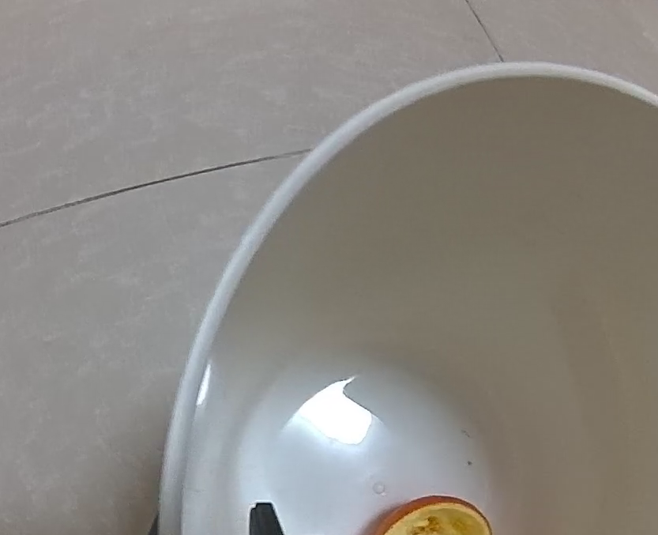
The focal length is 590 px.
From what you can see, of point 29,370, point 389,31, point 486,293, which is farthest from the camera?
point 389,31

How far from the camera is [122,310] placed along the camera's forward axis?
0.334 meters

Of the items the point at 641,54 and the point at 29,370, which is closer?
the point at 29,370

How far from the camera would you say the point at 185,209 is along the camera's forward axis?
36.3 centimetres

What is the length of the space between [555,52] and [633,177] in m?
0.377

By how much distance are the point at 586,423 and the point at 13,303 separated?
0.315 m

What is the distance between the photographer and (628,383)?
8.08 inches

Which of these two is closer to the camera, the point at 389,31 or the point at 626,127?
the point at 626,127

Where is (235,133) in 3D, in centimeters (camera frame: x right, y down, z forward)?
(-5.9, -9.0, 38.5)

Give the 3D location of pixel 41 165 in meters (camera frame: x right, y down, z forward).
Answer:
(-0.183, -0.073, 0.354)

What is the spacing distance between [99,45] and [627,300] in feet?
1.235

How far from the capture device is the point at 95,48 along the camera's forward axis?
391 millimetres

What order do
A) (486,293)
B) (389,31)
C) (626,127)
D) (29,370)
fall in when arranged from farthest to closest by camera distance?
(389,31) → (29,370) → (486,293) → (626,127)

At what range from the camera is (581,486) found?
8.69 inches

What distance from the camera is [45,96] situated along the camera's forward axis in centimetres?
37.2

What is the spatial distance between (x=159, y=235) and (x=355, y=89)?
17.8 centimetres

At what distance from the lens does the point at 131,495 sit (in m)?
0.306

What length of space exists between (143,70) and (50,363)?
0.212m

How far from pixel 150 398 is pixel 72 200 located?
13.6cm

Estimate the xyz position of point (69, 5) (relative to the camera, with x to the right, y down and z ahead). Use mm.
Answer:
(-189, -215, 402)

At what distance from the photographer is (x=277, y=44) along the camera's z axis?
417mm

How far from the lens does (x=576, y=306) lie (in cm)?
20.3
